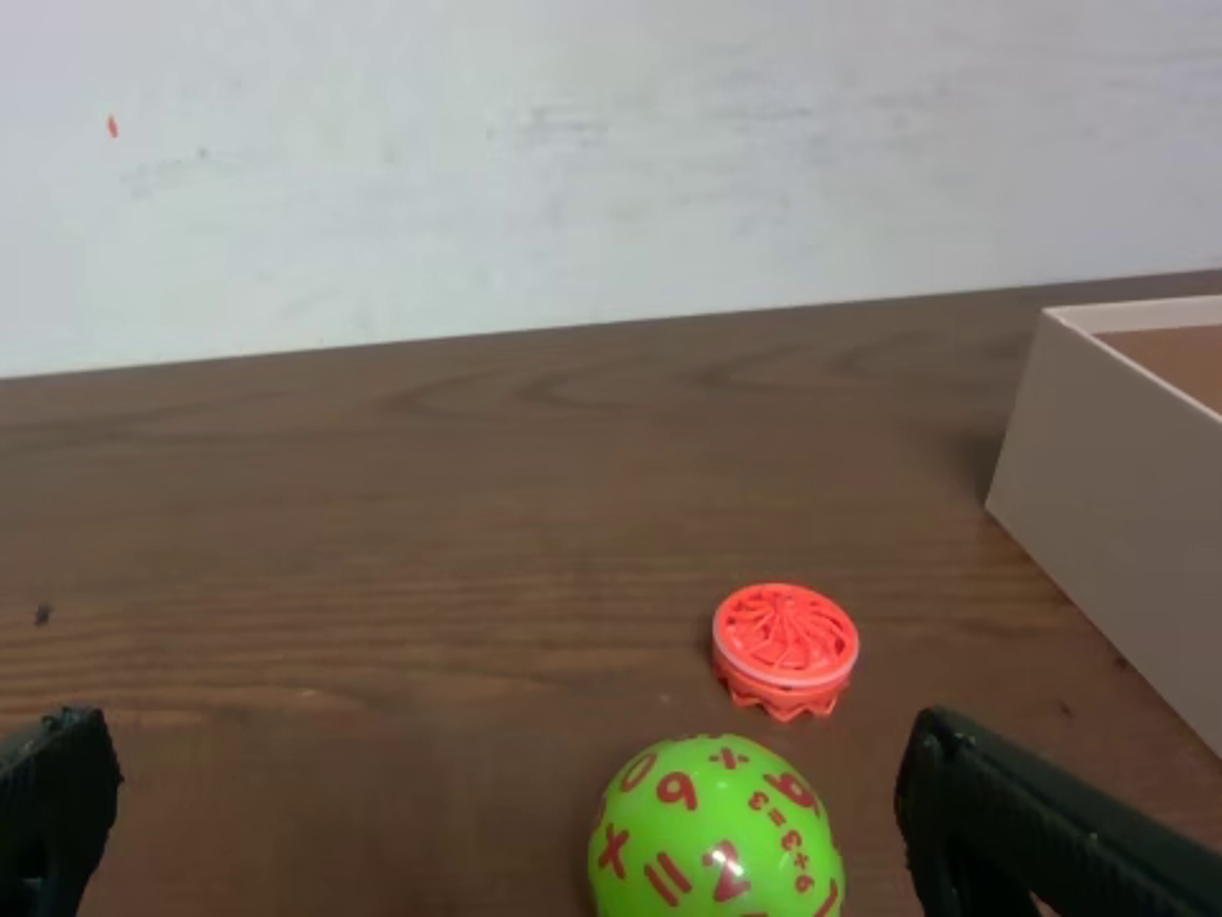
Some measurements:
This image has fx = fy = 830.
Prompt: What's the grasp width for the orange toy?
Response: 0.050 m, roughly.

Prompt: Who's farther from the camera here, the orange toy or the green ball?
Response: I think the orange toy.

